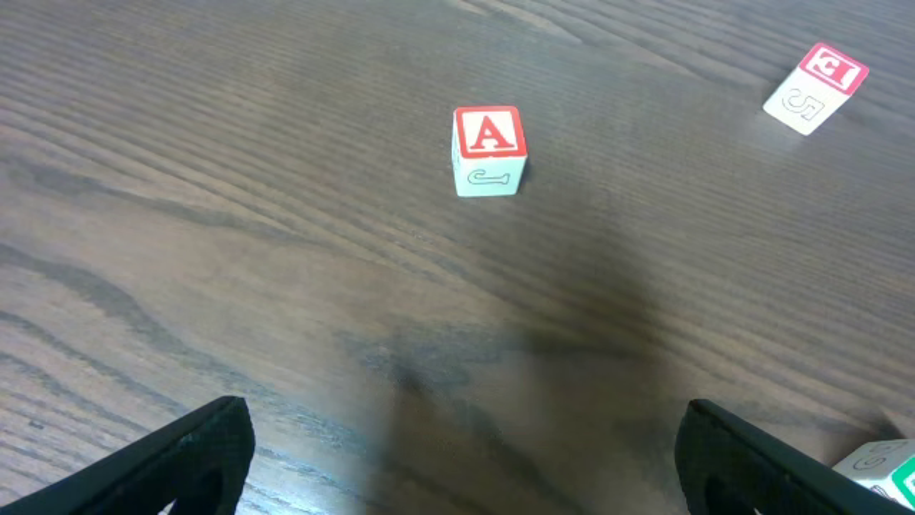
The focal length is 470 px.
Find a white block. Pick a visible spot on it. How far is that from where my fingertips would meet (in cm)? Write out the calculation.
Where the fingertips would meet: pixel (457, 422), depth: about 9.5 cm
White block: pixel (827, 76), depth: about 23.9 cm
Forward = object depth - fingertip depth = 23.9 - 9.5 = 14.4 cm
Right of the fingertips: about 19.1 cm
Down from the fingertips: about -12.8 cm
Distance = sqrt(forward^2 + right^2 + down^2) = sqrt(14.4^2 + 19.1^2 + (-12.8)^2) = 27.1 cm
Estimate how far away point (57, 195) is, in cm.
21.2
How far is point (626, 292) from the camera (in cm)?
21.1
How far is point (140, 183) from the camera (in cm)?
21.8
